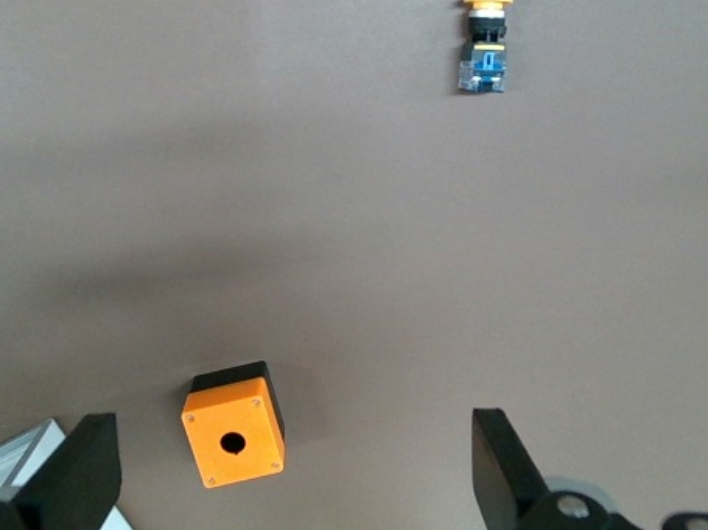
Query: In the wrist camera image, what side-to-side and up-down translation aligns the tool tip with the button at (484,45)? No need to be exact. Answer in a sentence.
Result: Lining up the fingers on the button at (484,45) means moving them 13 cm right and 15 cm up.
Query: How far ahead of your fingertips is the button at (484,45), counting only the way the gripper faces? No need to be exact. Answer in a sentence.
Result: Along the tool axis, the button at (484,45) sits beyond the tool tip by 34 cm.
